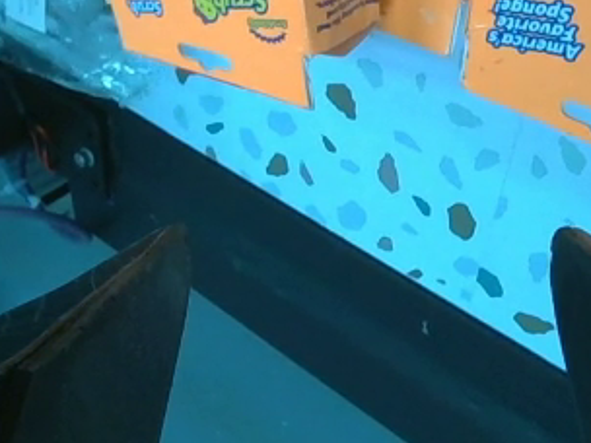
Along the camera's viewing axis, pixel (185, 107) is 43.6cm out.
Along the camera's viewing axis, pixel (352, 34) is 24.1cm out.
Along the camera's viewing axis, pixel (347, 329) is 43.0cm out.
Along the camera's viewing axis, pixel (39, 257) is 67.1cm out.
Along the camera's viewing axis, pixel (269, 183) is 41.8cm out.
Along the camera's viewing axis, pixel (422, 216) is 35.2cm out.
